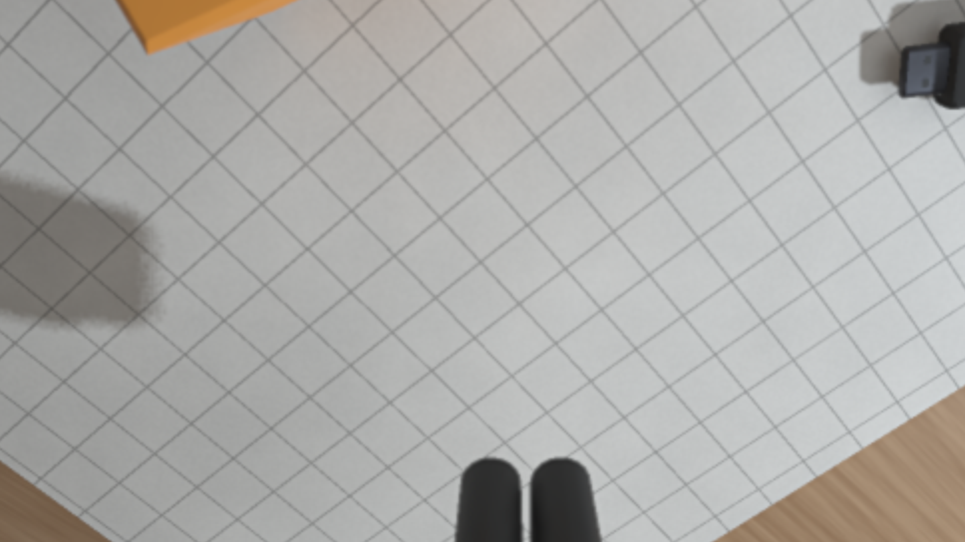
Would a 0.09 m advance of the TCP along its approach vector fall short of point (375, 373)?
a. Yes
b. No
Answer: b
the depth at point (545, 363)?
a. 0.15 m
b. 0.33 m
Answer: a
Point (375, 373): lateral and vertical shift needed to align the TCP?
a. right: 0.03 m; up: 0.00 m
b. left: 0.03 m; up: 0.00 m
Answer: b
